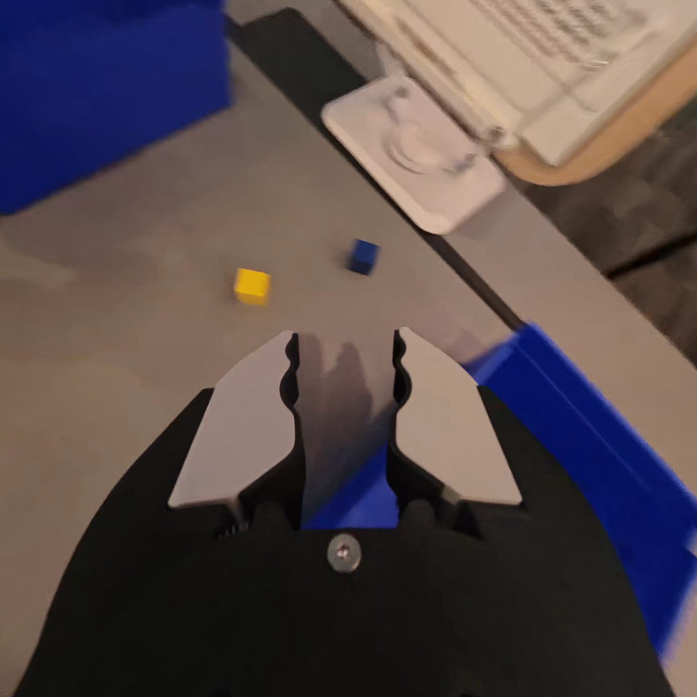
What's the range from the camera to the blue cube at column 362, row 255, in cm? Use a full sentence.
The camera sees the blue cube at column 362, row 255 at a depth of 31.3 cm.
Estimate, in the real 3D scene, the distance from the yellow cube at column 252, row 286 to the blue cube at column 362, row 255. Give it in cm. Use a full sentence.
A string stretched from the yellow cube at column 252, row 286 to the blue cube at column 362, row 255 would measure 11.9 cm.
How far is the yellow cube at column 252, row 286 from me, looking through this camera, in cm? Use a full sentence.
The estimated depth of the yellow cube at column 252, row 286 from the camera is 28.3 cm.
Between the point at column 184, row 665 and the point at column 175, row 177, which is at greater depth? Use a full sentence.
Out of the point at column 184, row 665 and the point at column 175, row 177, the one further from the camera is the point at column 175, row 177.
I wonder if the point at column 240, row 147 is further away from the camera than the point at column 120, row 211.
yes
